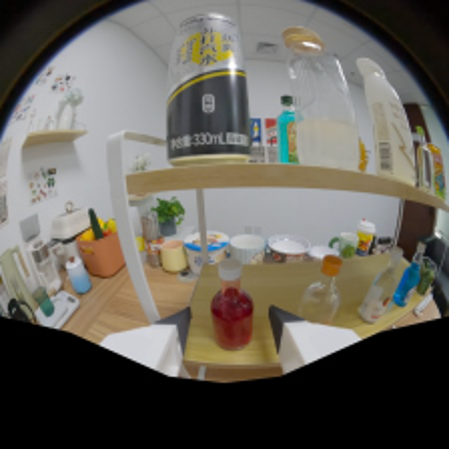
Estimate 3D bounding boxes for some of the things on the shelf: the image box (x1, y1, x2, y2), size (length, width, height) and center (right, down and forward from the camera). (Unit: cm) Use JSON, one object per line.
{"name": "red liquid bottle", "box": [210, 259, 253, 351], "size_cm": [3.4, 1.7, 10.3], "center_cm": [0.7, 7.8, 13.1]}

